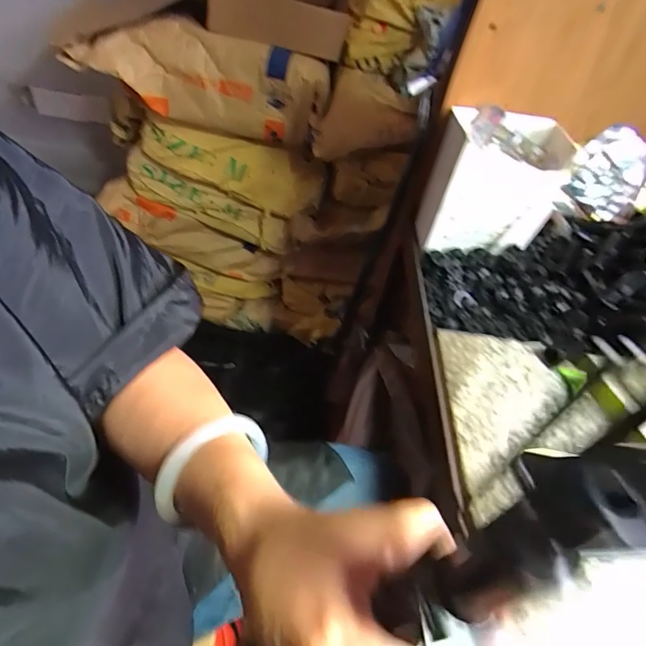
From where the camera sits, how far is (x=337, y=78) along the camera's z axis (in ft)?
3.09

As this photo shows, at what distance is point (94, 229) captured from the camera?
0.867 feet

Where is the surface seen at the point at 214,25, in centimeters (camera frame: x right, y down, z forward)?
(-21.7, -59.6, 82.6)

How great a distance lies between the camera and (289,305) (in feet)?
4.40

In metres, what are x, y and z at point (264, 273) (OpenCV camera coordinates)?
(-0.180, -0.153, 1.289)

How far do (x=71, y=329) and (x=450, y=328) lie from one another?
347 millimetres

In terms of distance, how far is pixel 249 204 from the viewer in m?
1.08

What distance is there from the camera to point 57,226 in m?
0.24

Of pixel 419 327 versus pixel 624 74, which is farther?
pixel 419 327

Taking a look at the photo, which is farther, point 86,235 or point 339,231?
point 339,231

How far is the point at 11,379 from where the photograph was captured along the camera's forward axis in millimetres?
185

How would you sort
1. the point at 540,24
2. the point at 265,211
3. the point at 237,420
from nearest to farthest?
1. the point at 237,420
2. the point at 540,24
3. the point at 265,211

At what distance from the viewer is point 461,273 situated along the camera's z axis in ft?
1.64

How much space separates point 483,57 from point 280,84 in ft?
1.73

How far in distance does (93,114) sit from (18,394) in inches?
60.06

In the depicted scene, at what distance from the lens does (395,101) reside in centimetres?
90.7

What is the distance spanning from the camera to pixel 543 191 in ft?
1.59

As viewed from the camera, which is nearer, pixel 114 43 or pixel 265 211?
pixel 114 43

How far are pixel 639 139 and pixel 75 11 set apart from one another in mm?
1549

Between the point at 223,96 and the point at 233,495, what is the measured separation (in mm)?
887

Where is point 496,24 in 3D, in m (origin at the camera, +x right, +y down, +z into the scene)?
(0.168, -0.292, 0.417)

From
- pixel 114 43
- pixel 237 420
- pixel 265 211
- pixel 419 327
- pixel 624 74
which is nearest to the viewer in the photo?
pixel 237 420

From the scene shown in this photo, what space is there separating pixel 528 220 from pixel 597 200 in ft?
0.33
